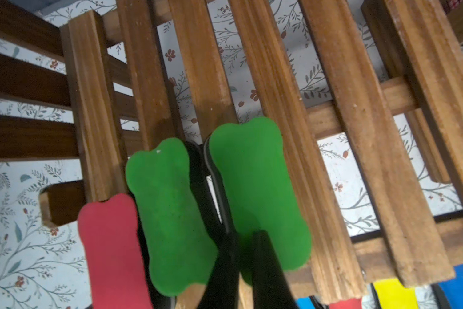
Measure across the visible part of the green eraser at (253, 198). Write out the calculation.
Real size ≈ 3.2 cm
Edges: (229, 206), (292, 187)
Apparent size = √((292 - 229)² + (206 - 187)²) = 66 px
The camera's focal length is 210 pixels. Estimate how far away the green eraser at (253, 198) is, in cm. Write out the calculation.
Depth = focal length · real size / apparent size = 210 · 3.2 / 66 = 10.2 cm
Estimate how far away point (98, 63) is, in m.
0.146
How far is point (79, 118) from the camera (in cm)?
14.5
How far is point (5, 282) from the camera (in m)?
0.319
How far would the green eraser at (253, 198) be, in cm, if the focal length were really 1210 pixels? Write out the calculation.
Depth = focal length · real size / apparent size = 1210 · 3.2 / 66 = 58.7 cm
